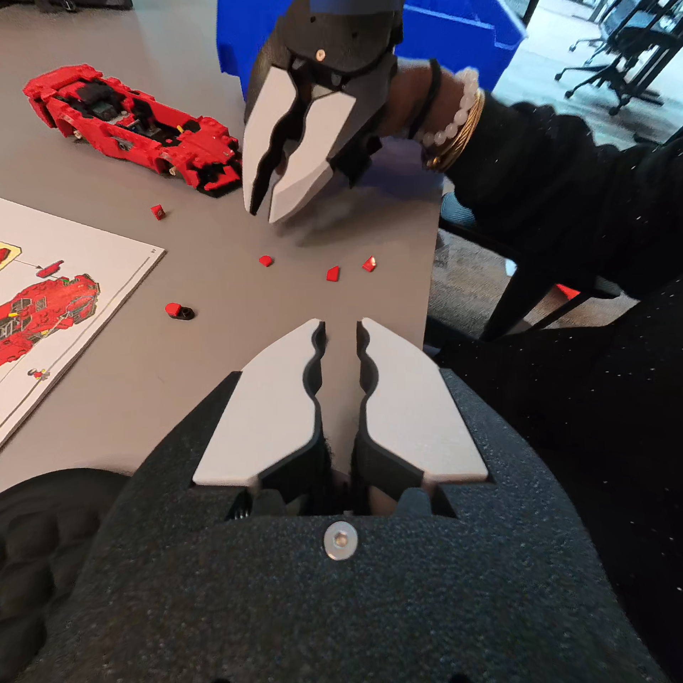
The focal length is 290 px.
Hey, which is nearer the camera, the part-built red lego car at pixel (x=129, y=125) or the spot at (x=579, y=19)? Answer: Of the part-built red lego car at pixel (x=129, y=125) and the spot at (x=579, y=19), the camera is closer to the part-built red lego car at pixel (x=129, y=125).
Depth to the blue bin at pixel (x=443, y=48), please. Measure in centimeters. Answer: From the lens, the blue bin at pixel (x=443, y=48) is about 26.9cm away.
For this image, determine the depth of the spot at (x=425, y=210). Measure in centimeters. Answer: Relative to the camera, the spot at (x=425, y=210) sits at a depth of 28.5cm.
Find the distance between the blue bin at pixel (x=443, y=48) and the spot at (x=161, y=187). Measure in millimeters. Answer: The direct distance between the blue bin at pixel (x=443, y=48) and the spot at (x=161, y=187) works out to 289mm.
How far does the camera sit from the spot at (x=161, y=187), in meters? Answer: Looking through the camera, the spot at (x=161, y=187) is about 0.242m away.
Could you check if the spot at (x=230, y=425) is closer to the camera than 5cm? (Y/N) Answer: N
